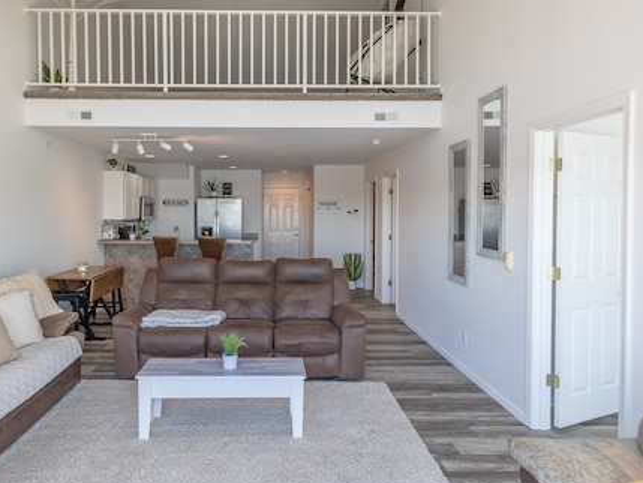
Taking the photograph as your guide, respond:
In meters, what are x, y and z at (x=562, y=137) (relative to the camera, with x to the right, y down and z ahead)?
(1.54, -0.68, 3.17)

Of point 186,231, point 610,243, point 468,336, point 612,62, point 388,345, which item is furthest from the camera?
point 186,231

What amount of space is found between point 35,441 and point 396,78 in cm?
474

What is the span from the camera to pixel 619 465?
1739 mm

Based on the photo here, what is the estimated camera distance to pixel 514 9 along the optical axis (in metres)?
3.36

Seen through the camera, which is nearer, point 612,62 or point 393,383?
point 612,62

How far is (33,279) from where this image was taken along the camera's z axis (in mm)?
3829

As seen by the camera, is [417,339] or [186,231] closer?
[417,339]

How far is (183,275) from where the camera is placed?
182 inches

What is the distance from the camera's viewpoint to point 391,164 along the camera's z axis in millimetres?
6974

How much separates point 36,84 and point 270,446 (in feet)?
13.2

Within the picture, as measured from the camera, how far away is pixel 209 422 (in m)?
3.17

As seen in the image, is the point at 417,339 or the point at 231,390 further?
the point at 417,339

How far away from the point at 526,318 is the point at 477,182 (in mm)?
1239

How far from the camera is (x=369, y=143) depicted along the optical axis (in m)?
5.97

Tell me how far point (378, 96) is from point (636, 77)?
263cm

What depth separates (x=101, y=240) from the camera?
6489 millimetres

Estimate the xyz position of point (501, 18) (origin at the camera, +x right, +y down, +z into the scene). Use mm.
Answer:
(1313, -1650, 3556)

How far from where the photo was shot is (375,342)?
5348 mm

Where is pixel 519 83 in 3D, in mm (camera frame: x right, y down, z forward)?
(1343, -1092, 3338)

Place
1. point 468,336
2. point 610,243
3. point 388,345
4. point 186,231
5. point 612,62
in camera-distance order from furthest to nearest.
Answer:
point 186,231 > point 388,345 > point 468,336 > point 610,243 > point 612,62

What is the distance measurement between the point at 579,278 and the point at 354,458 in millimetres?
1909

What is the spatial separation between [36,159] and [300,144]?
3.09m
